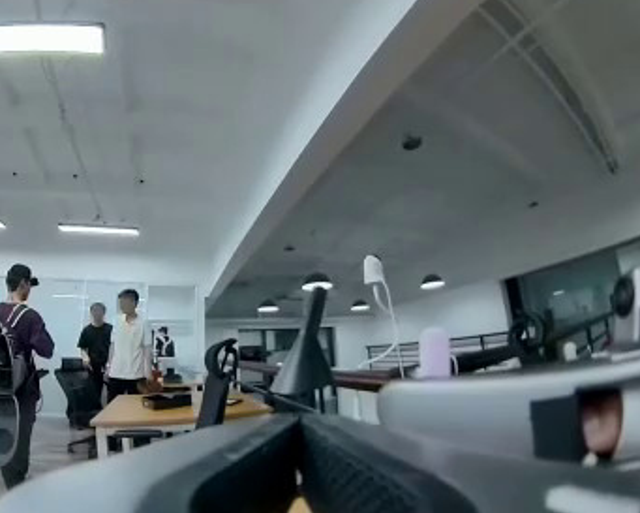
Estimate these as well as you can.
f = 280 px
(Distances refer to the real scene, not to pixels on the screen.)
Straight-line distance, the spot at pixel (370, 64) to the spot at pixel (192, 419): 6.1 ft.
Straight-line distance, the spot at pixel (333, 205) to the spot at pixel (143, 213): 10.6 ft.
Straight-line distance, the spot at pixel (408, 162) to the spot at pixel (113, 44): 11.4 ft.
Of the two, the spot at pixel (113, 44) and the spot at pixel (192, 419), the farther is the spot at pixel (113, 44).
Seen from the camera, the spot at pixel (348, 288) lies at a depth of 21.0 ft.
